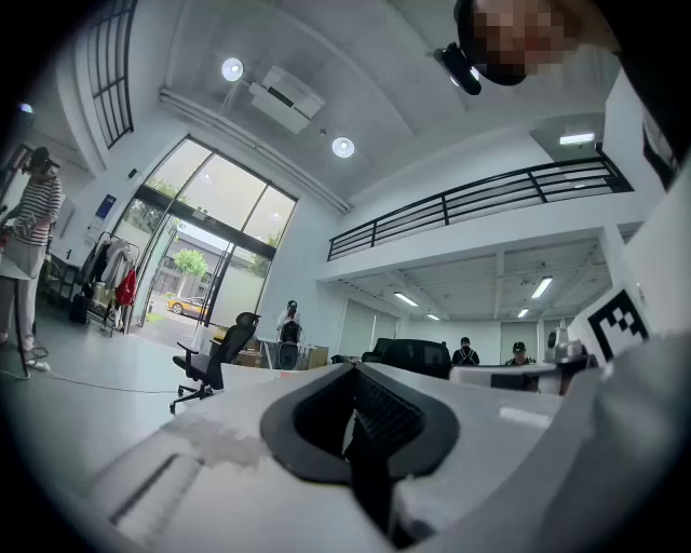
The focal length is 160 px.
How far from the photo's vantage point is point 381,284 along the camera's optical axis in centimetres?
425.5

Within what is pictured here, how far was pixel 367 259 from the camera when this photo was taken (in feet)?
9.758

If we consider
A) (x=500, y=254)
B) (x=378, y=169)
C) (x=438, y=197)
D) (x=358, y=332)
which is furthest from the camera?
(x=358, y=332)

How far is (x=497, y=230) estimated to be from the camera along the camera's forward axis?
5.246 ft

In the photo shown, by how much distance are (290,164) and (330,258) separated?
8.591 feet

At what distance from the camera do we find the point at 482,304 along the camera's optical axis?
4006 millimetres

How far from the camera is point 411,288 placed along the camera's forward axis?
149.56 inches

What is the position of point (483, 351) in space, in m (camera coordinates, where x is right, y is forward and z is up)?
(4.404, 4.275, -2.310)

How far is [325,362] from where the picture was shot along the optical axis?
3890mm

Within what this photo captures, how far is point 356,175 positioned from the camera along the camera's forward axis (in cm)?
415.6

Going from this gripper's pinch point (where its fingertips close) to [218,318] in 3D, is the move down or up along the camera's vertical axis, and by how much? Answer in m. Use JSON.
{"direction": "down", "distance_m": 0.677}

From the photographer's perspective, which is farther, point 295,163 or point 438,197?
point 295,163

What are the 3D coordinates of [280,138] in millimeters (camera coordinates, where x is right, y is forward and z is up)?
(-1832, 3237, 3748)

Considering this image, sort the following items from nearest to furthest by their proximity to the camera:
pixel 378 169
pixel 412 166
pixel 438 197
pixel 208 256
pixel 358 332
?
pixel 438 197, pixel 208 256, pixel 412 166, pixel 378 169, pixel 358 332

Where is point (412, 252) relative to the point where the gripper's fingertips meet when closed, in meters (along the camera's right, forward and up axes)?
(0.947, 2.262, 0.511)

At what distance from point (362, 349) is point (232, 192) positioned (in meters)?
5.582

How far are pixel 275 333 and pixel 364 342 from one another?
9.413 ft

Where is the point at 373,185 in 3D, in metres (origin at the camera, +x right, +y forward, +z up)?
(0.580, 3.791, 2.489)

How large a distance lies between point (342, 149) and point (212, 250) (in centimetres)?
360.6

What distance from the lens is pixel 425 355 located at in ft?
2.418

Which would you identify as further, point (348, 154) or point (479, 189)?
point (348, 154)

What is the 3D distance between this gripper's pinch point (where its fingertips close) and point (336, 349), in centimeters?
451.1

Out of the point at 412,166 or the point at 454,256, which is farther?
the point at 412,166

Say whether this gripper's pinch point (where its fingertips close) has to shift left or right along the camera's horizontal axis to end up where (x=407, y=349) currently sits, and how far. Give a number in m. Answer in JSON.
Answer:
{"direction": "right", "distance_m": 0.285}

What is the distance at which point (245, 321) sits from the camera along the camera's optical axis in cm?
137.2

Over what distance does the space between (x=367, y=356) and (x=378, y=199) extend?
145.76 inches

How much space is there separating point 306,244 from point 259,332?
2335 mm
